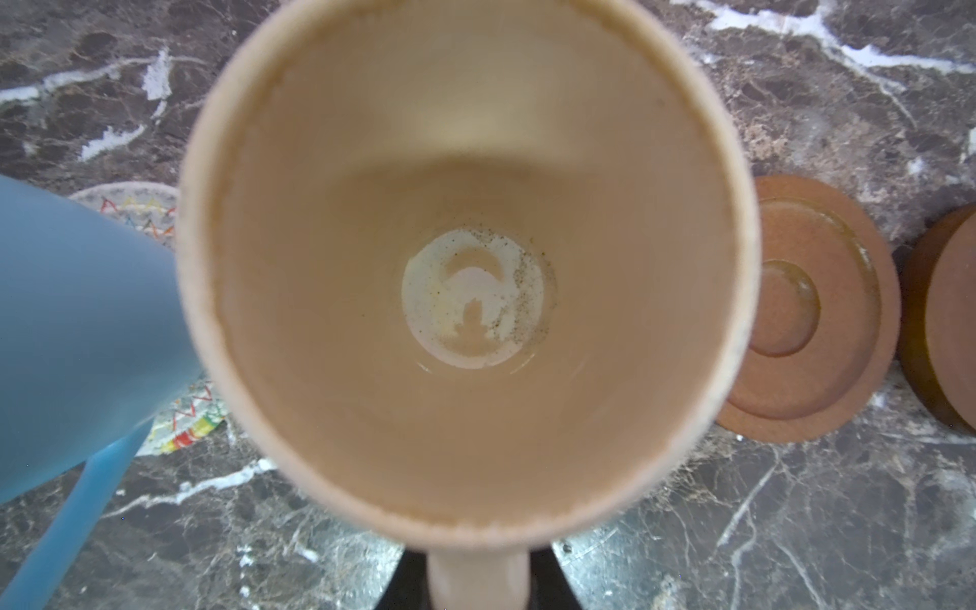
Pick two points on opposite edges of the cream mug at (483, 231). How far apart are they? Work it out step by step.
Physical size: about 8.1 cm
Endpoints: (258, 445), (679, 45)
Apparent size = sqrt((679 - 258)^2 + (445 - 45)^2) = 581 px
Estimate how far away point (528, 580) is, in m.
0.061
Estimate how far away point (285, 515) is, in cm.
14.8
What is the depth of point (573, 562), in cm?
15.4
